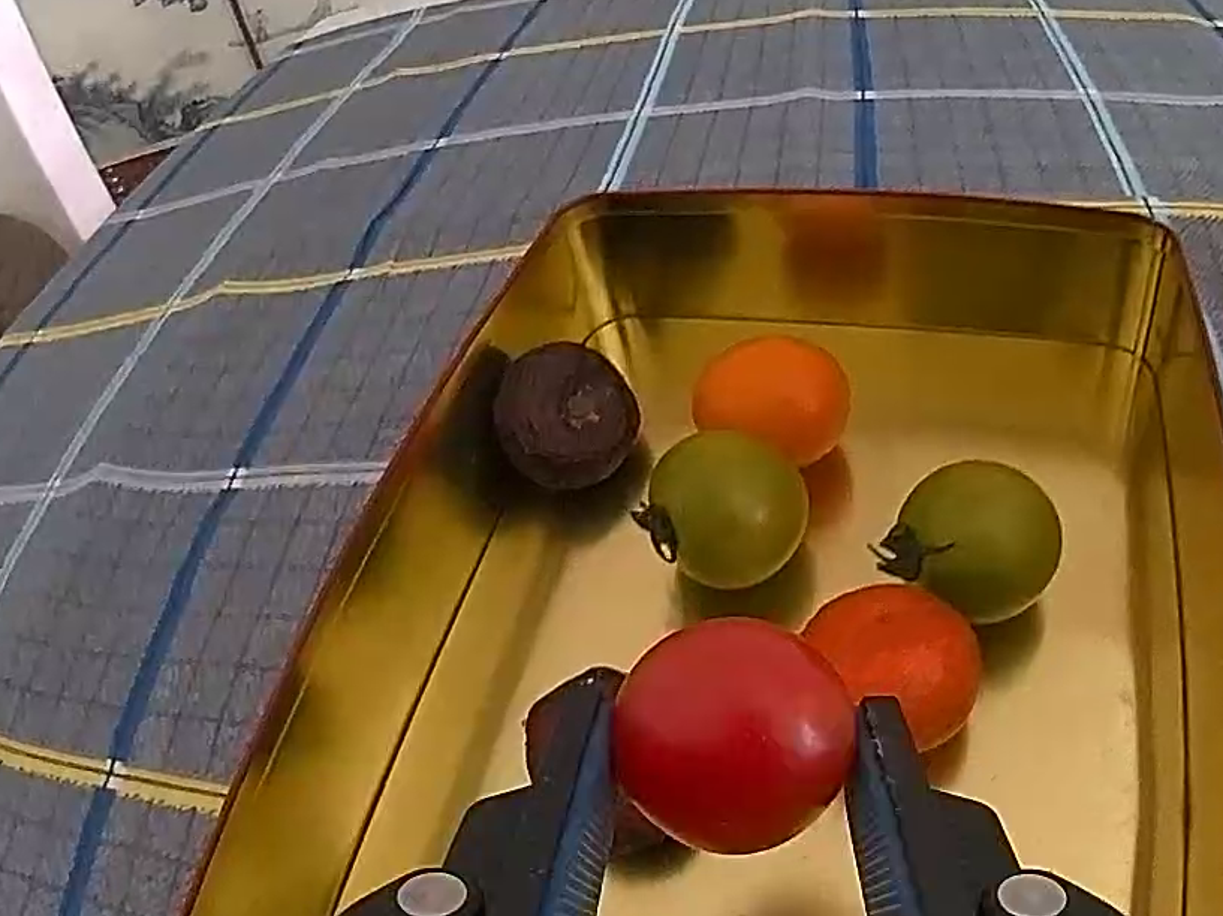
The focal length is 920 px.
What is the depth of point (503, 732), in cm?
20.4
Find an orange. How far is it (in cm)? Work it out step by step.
Location: (891, 639)
Edges: (836, 597), (971, 708)
Apparent span = √((971 − 836)² + (708 − 597)²) = 175 px
Actual span ≈ 3.5 cm
Distance = focal length × actual span / apparent span = 920 × 3.5 / 175 = 18.4 cm
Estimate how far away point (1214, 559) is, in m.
0.168
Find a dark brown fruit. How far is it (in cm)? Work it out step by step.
Location: (568, 416)
Edges: (522, 354), (605, 478)
Apparent span = √((605 − 522)² + (478 − 354)²) = 149 px
Actual span ≈ 3.9 cm
Distance = focal length × actual span / apparent span = 920 × 3.9 / 149 = 24.1 cm
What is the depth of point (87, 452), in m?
0.300
